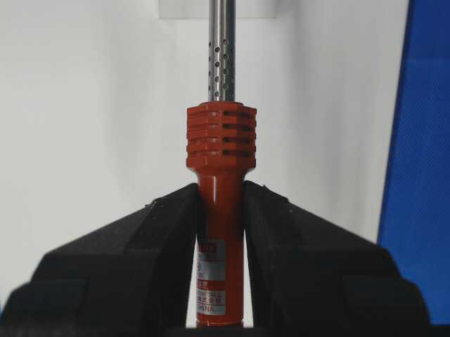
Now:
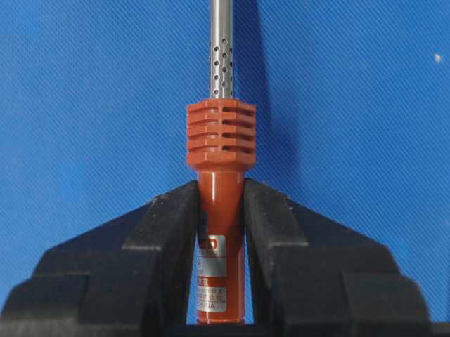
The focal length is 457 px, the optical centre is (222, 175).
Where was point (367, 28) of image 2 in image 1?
out of view
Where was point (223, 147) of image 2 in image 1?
moved
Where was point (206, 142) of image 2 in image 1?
moved
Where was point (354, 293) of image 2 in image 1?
on the gripper
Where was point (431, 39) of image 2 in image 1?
out of view
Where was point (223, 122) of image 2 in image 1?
moved
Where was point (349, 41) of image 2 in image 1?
out of view
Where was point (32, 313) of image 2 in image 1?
on the gripper
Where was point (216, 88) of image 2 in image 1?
moved
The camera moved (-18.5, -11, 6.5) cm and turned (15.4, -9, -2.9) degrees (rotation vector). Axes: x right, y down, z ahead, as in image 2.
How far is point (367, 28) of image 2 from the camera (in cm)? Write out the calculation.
Match in image 1: out of view, so can't triangulate
Estimated depth ≈ 17.3 cm
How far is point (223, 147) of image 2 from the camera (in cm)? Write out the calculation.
Match in image 1: it moved, so can't triangulate
Estimated depth ≈ 15.2 cm
